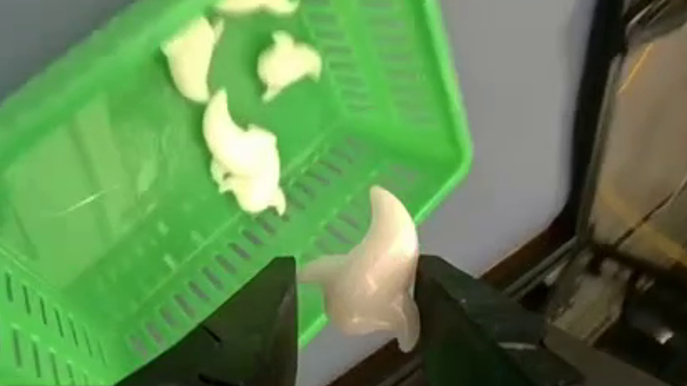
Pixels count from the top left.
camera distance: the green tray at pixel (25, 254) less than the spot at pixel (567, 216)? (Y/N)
Y
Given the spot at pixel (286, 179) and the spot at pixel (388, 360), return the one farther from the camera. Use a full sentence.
Between the spot at pixel (286, 179) and the spot at pixel (388, 360), the more distant from the lens is the spot at pixel (388, 360).
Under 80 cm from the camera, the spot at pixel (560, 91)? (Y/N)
Y
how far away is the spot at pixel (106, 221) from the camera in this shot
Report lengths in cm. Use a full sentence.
Along the camera's viewing axis, the spot at pixel (106, 221) is 17.3 cm out.
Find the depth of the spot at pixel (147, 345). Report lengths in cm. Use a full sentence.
The camera depth at the spot at pixel (147, 345) is 18.5 cm.
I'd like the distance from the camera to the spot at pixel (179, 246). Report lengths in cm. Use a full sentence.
The spot at pixel (179, 246) has a depth from the camera of 19.5 cm.
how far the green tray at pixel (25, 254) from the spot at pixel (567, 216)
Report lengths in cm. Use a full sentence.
distance from the green tray at pixel (25, 254) to the spot at pixel (567, 216) is roughly 36.8 cm
